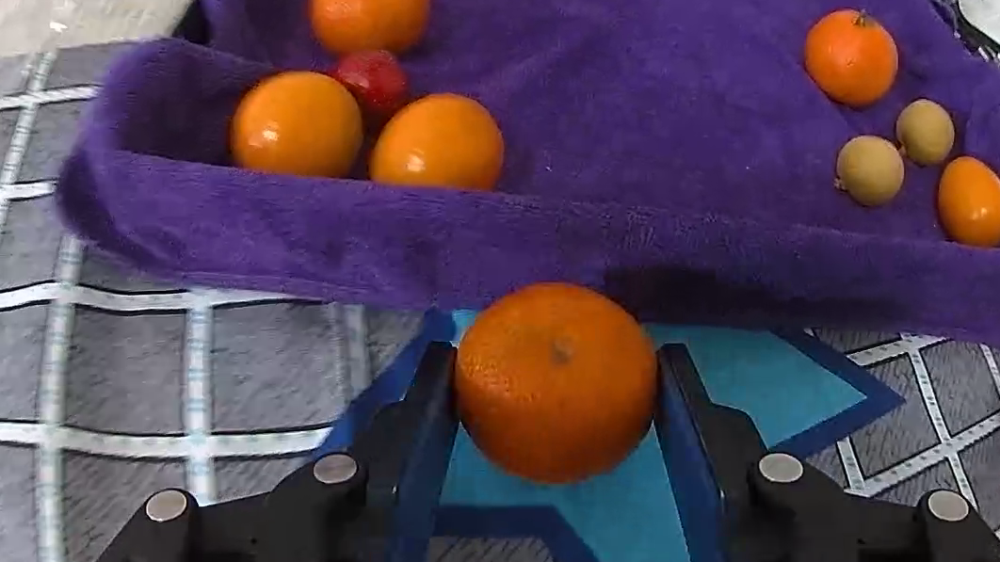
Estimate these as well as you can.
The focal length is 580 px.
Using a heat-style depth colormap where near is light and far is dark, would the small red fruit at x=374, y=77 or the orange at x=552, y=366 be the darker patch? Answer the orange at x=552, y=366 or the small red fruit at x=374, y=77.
the small red fruit
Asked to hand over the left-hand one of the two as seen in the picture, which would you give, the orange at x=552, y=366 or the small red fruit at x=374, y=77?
the small red fruit
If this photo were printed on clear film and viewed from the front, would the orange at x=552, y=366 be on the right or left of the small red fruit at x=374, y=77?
right
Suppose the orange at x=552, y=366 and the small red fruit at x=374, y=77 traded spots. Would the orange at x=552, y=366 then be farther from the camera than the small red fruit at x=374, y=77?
yes
